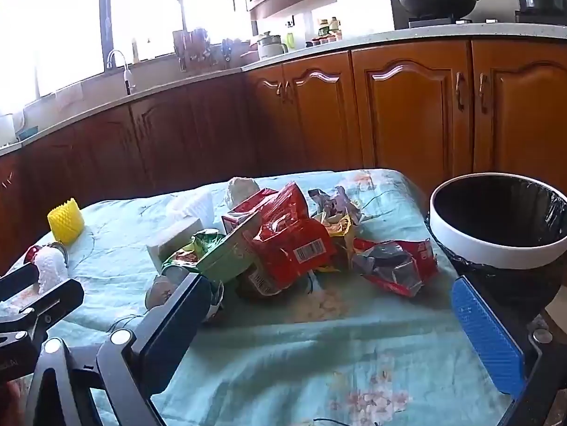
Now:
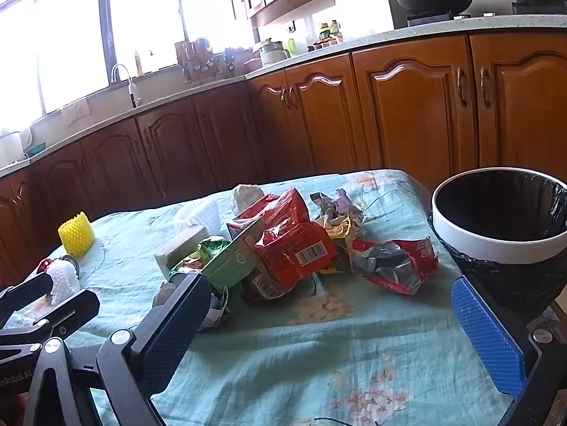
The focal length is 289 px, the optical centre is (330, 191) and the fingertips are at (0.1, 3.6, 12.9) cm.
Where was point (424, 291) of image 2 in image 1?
[423, 293]
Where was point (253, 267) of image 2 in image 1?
[250, 262]
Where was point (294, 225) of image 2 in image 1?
[293, 221]
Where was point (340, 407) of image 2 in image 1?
[339, 408]
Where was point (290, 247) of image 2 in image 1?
[288, 243]
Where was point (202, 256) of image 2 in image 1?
[196, 249]
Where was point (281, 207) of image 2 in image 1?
[280, 202]
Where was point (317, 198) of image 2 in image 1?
[315, 195]
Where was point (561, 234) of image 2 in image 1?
[557, 242]
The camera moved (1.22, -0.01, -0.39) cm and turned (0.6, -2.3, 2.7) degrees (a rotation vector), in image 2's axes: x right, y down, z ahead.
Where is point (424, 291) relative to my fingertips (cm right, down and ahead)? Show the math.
In image 1: (423, 293)
Lens distortion: significant, but it mostly cancels in the depth
Without the rotation = (423, 293) rotated by (-0.6, 2.3, -2.7) degrees = (441, 293)
Shift in x = 441 - 424 = 17 px
Pixels from centre = 441 - 330 = 111 px
Depth = (focal length · move right - pixels from centre · move ahead) / shift = (289 · 1.22 - 111 · (-0.39)) / 17 = (352.58 - (-43.29)) / 17 = 395.87 / 17 = 23.3 cm
Right of the camera ≈ 8.3 cm
Down from the camera ≈ 8.8 cm
From the fingertips = (right, down, depth) - fingertips = (8.3, 8.8, 23.3) - (0.1, 3.6, 12.9) = (8.2, 5.2, 10.4) cm
If I closed now, would that point be between the fingertips? no
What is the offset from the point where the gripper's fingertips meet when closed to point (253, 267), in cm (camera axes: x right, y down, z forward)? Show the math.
In image 1: (250, 262)
Lens distortion: small
Without the rotation = (250, 262) rotated by (-0.6, 2.3, -2.7) degrees = (266, 268)
Shift in x = 266 - 253 = 13 px
Pixels from centre = 266 - 330 = -64 px
Depth = (focal length · move right - pixels from centre · move ahead) / shift = (289 · 1.22 - (-64) · (-0.39)) / 13 = (352.58 - 24.96) / 13 = 327.62 / 13 = 25.2 cm
Right of the camera ≈ -7.1 cm
Down from the camera ≈ 7.0 cm
From the fingertips = (right, down, depth) - fingertips = (-7.1, 7.0, 25.2) - (0.1, 3.6, 12.9) = (-7.2, 3.4, 12.3) cm
If I closed now, would that point be between the fingertips? no
